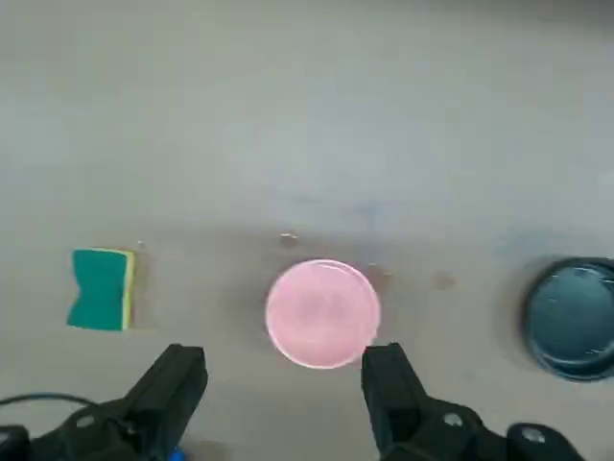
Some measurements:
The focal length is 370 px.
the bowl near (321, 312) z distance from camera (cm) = 48
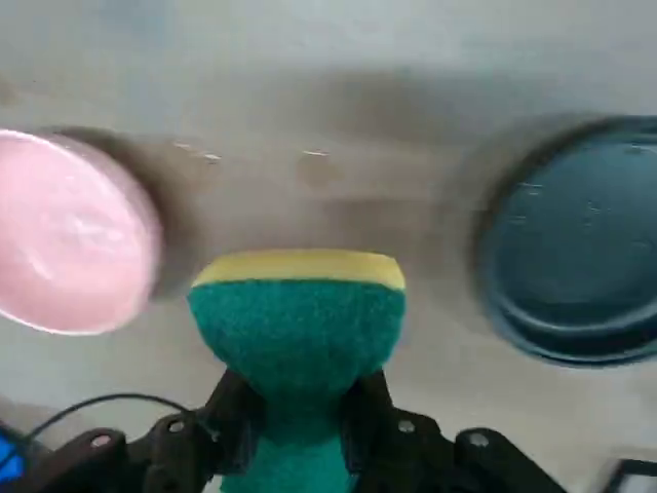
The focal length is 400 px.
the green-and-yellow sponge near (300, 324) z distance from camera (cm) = 12
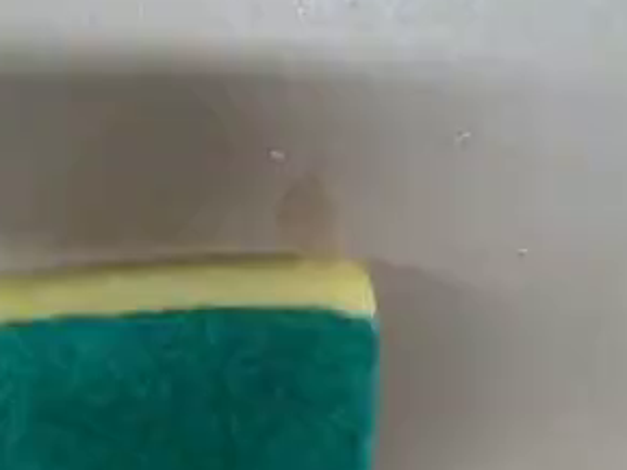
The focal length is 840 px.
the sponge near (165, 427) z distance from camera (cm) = 12
